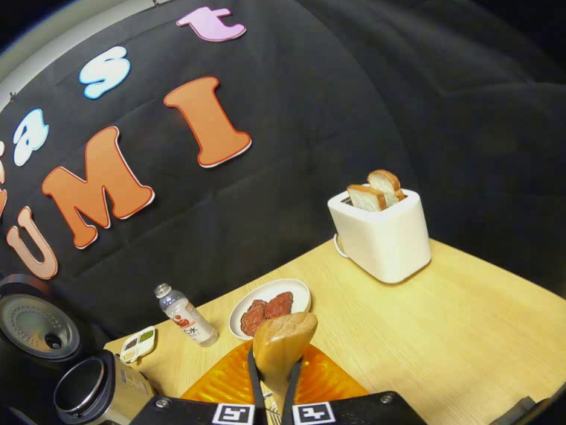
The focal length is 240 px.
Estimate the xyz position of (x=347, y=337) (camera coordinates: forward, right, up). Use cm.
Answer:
(33.8, 11.3, -23.5)

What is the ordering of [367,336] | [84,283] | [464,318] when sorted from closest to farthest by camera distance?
[464,318]
[367,336]
[84,283]

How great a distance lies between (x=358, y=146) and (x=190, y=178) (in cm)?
53.6

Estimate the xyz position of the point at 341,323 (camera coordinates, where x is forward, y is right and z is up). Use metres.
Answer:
(0.378, 0.110, -0.225)

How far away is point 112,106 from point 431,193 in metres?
1.08

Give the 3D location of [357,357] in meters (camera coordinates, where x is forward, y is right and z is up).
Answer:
(0.286, 0.119, -0.248)

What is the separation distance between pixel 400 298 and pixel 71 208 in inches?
36.54

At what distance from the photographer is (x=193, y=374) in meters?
0.36

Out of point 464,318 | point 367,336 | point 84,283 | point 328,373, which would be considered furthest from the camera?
point 84,283

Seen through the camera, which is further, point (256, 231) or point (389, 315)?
point (256, 231)

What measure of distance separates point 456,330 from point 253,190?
0.62 meters

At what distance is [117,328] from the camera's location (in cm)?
65.8

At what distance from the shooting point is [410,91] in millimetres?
566

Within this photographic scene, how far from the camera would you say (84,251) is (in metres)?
0.57

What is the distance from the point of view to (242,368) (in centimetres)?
9.1

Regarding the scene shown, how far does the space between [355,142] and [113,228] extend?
82.7cm

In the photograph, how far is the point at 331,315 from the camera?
0.41 meters

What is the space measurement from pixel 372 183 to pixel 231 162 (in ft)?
1.29

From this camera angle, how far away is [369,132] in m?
0.72

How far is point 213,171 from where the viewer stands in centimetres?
64.0

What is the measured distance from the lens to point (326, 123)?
68.6 cm

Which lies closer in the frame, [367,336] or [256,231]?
[367,336]

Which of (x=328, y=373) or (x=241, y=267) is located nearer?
(x=328, y=373)
